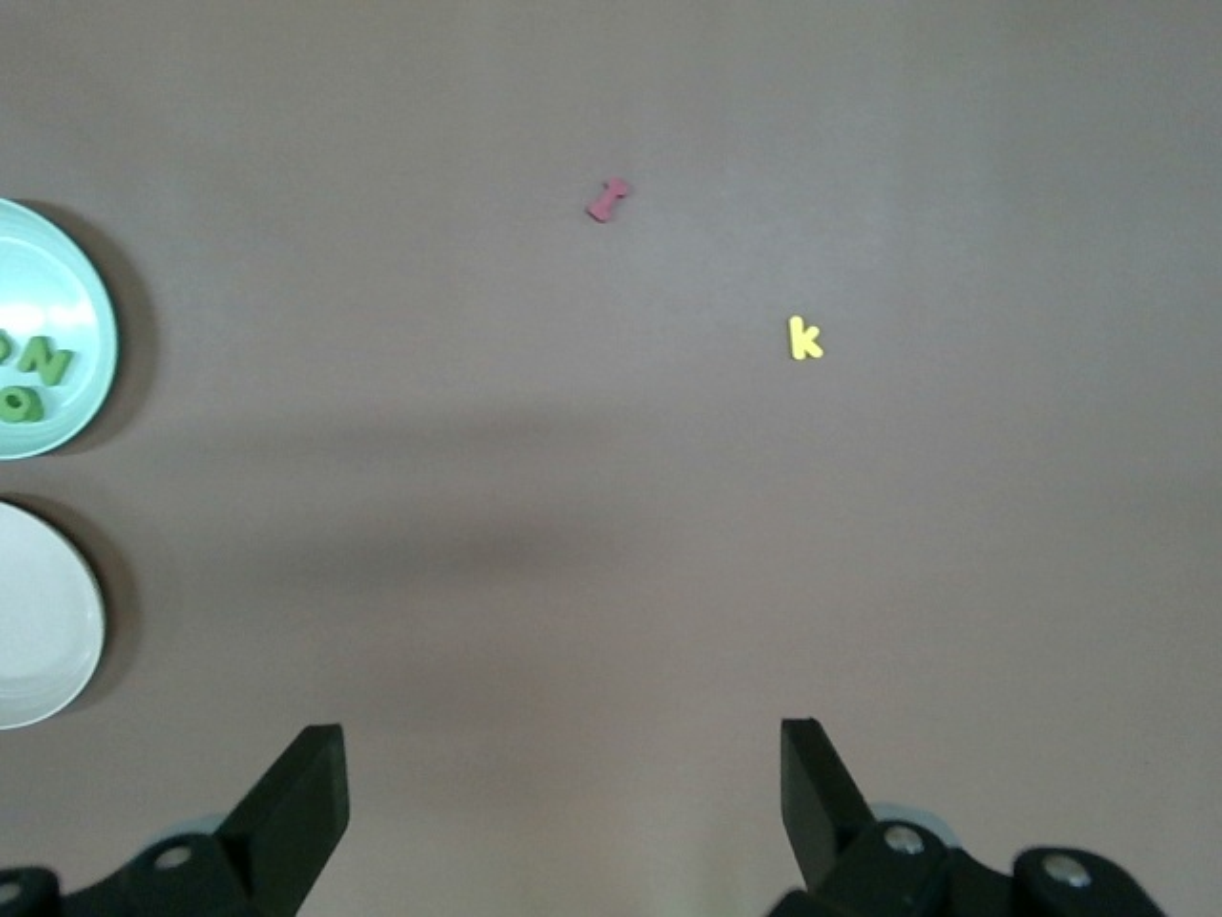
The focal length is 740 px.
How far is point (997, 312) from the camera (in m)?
0.58
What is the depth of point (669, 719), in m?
0.64
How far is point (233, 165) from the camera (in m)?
0.56
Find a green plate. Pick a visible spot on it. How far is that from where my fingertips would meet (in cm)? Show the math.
Where the fingertips would meet: pixel (566, 730), depth ≈ 16.4 cm
Green plate: pixel (58, 316), depth ≈ 57.1 cm
Forward = object depth − fingertip depth = 57.1 − 16.4 = 40.7 cm
Right of the fingertips ≈ -42.4 cm
Down from the fingertips ≈ -17.3 cm
Distance = √(forward² + right² + down²) = √(40.7² + (-42.4)² + (-17.3)²) = 61.3 cm
